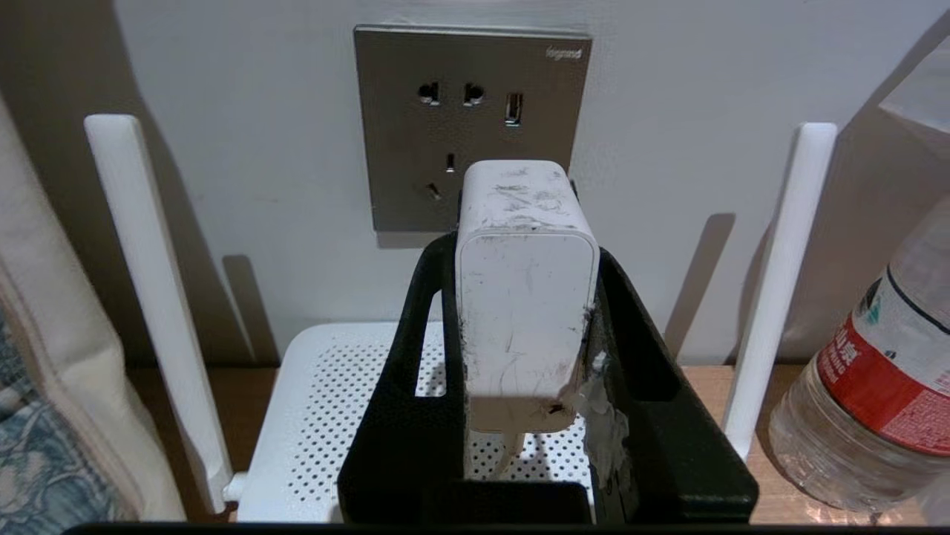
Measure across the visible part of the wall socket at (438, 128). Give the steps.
Actual size ≈ 9.6 cm
Endpoints: (364, 128), (575, 128)
Apparent size = 575 − 364 = 211 px
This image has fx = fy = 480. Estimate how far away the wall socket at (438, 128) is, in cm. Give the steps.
Depth = focal length × actual size / apparent size = 480 × 9.6 / 211 = 21.8 cm
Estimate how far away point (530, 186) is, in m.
0.12
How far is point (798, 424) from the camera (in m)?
0.24
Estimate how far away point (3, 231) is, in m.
0.13
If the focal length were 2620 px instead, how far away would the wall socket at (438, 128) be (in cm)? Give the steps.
Depth = focal length × actual size / apparent size = 2620 × 9.6 / 211 = 119.2 cm
